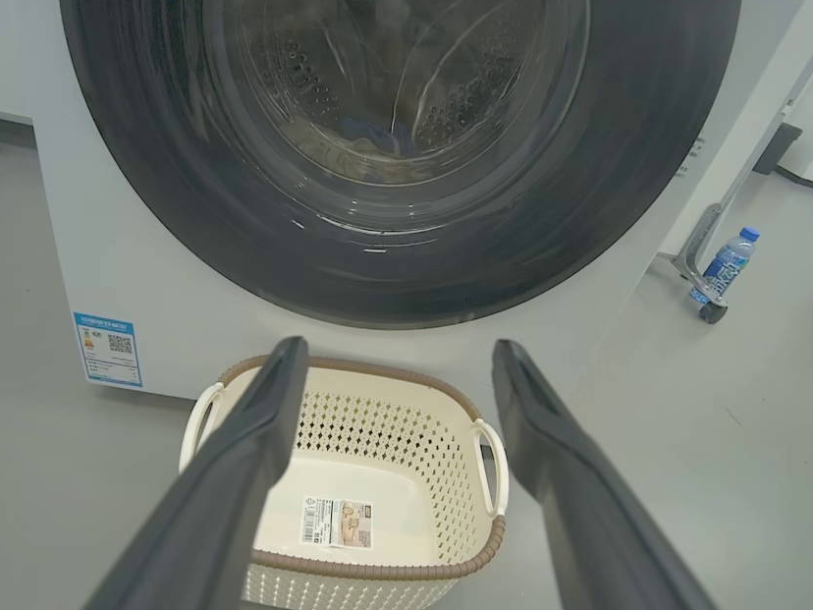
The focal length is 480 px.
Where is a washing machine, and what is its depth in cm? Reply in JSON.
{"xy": [370, 126], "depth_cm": 44.3}
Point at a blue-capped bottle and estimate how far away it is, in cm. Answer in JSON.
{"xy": [728, 263], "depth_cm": 117.2}
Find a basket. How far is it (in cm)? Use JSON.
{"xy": [383, 517], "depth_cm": 54.6}
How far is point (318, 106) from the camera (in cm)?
43.1
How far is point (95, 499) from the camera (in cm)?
49.8
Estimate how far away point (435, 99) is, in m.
0.43
